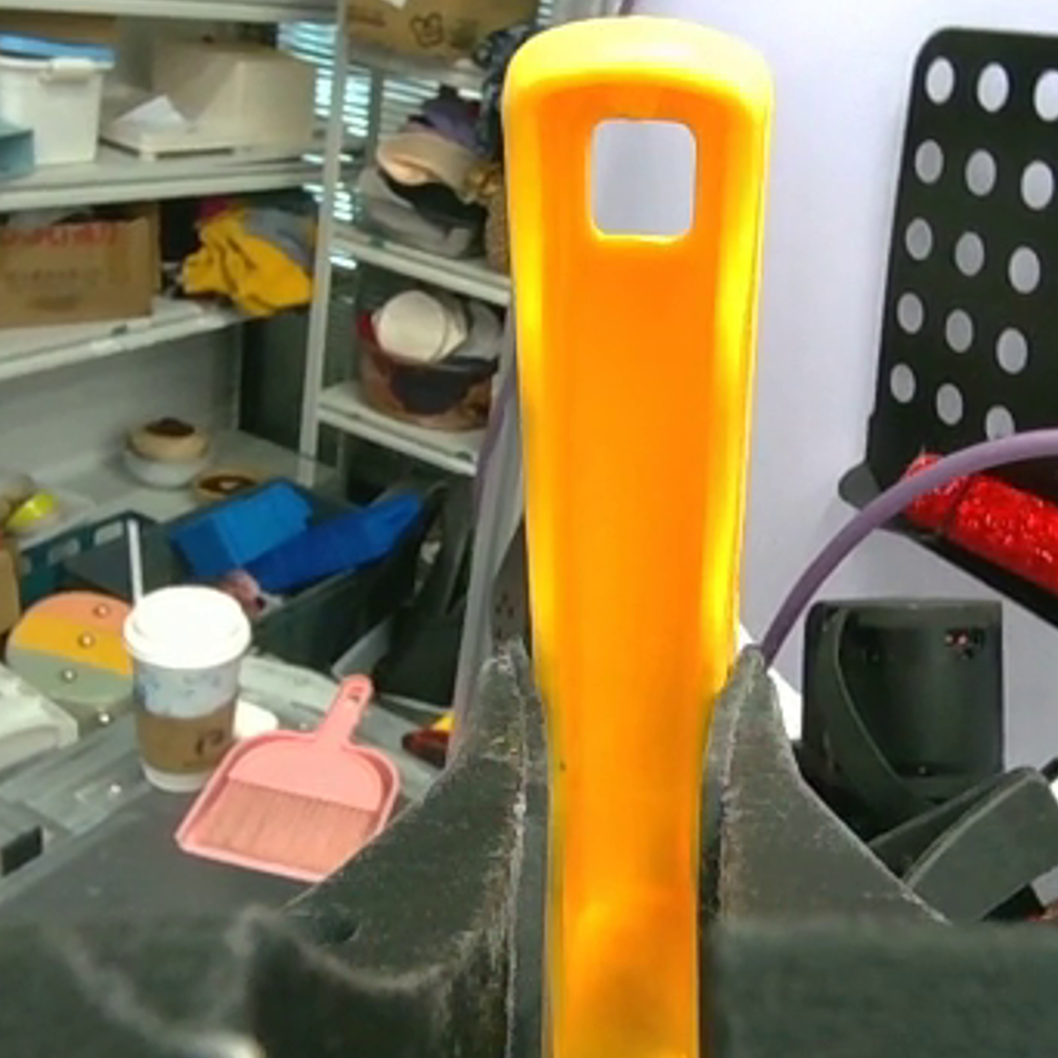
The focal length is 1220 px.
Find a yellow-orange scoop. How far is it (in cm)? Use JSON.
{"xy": [638, 326], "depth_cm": 10.9}
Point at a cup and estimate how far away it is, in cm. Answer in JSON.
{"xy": [184, 632], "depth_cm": 90.8}
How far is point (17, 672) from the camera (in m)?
2.007
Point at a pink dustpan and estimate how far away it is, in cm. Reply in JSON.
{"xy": [295, 802], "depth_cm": 95.0}
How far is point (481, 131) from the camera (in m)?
2.385
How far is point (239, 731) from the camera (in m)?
1.001
